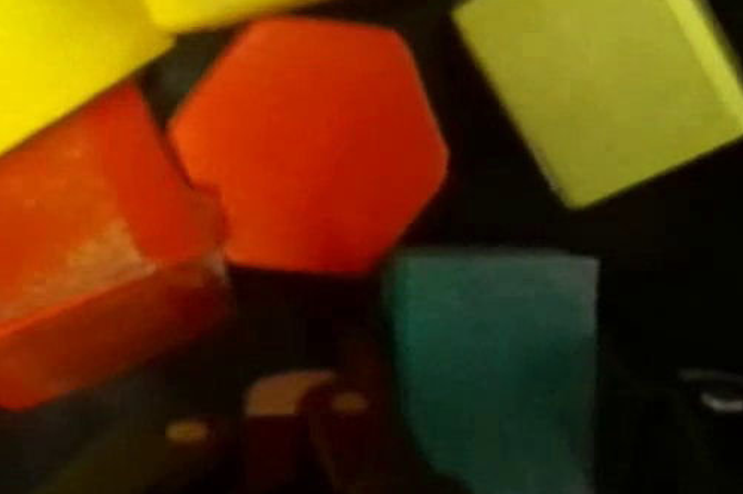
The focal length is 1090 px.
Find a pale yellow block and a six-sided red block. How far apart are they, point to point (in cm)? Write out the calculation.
Pale yellow block: at (606, 51), depth ≈ 14.3 cm
Six-sided red block: at (314, 148), depth ≈ 13.9 cm
Gap across the image ≈ 4.0 cm
Depth gap = 14.3 - 13.9 = 0.4 cm
Straight-line distance = √(gap across the image² + depth gap²) = √(4.0² + 0.4²) = 4.0 cm
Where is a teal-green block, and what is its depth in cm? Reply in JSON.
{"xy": [501, 356], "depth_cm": 14.5}
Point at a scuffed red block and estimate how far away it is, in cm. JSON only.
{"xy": [32, 237], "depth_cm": 13.8}
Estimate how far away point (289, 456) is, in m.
0.12
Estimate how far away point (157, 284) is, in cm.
13.4
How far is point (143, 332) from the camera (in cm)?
14.4
